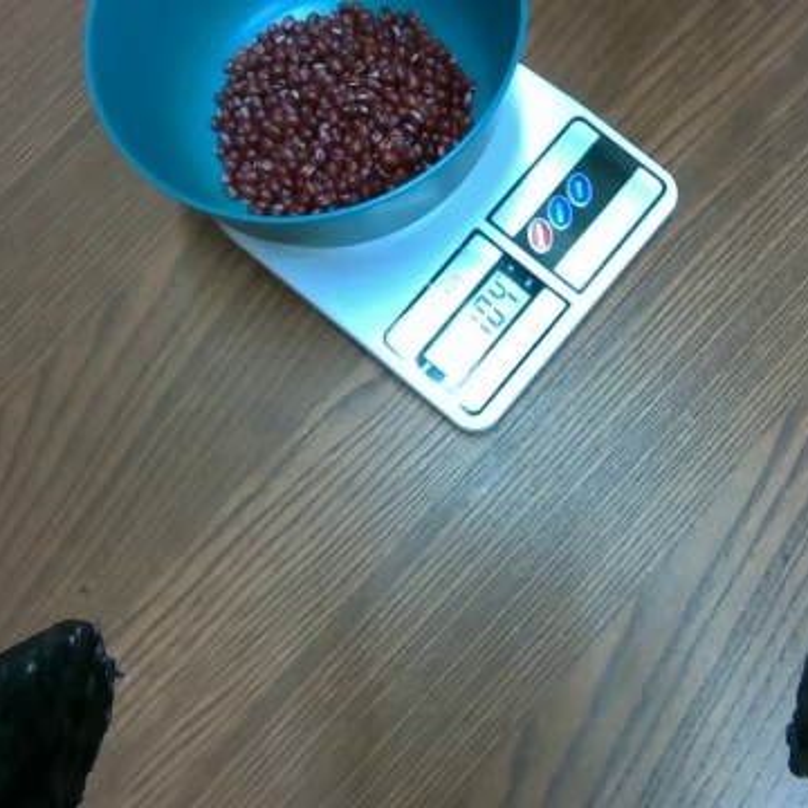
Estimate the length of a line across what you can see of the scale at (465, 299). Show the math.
Actual size ≈ 15.0 cm
Edge pixels: (352, 336), (555, 90)
Size in pixels = √((555 − 352)² + (336 − 90)²) = 319 px
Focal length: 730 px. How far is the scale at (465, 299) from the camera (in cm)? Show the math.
Depth = focal length × actual size ÷ size in pixels = 730 × 15.0 ÷ 319 = 34.3 cm
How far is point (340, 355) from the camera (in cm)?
34.7
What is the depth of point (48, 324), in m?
0.36
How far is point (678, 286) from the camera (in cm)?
34.2
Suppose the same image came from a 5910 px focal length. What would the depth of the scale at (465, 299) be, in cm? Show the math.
Depth = focal length × actual size ÷ size in pixels = 5910 × 15.0 ÷ 319 = 277.9 cm
